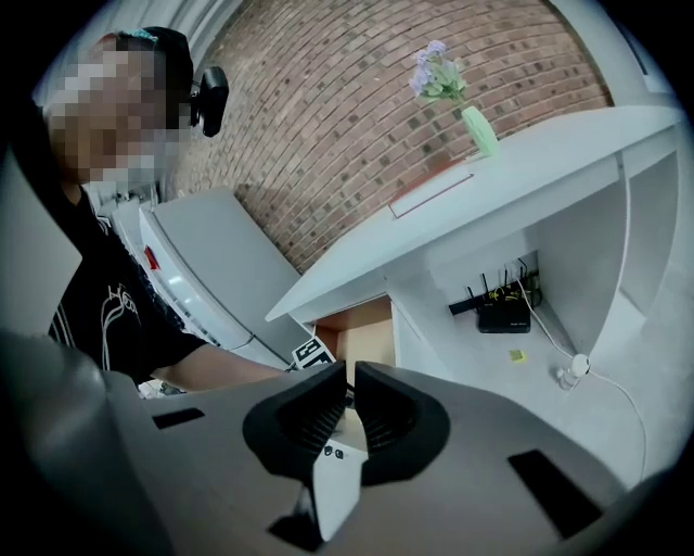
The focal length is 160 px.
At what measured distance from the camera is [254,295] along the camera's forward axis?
0.81m

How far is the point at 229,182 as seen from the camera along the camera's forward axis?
0.94 meters

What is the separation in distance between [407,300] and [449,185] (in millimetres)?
255

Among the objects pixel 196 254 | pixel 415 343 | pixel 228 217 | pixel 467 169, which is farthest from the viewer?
pixel 228 217

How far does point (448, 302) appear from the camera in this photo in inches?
33.17

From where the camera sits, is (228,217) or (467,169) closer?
(467,169)

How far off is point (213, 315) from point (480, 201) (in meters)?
0.99

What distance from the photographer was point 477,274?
2.297ft

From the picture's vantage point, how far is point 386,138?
59.2 centimetres

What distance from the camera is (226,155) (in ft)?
2.70

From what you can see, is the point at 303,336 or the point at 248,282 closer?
the point at 248,282

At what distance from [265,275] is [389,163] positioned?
0.90 metres

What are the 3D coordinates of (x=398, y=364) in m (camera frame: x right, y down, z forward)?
(0.093, 0.165, 0.277)

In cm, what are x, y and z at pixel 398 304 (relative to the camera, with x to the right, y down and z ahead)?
(10.5, 6.0, 33.2)

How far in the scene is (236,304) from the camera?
0.72m

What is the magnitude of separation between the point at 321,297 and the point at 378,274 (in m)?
0.15

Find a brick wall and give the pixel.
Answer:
(358,110)

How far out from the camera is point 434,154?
1.869ft
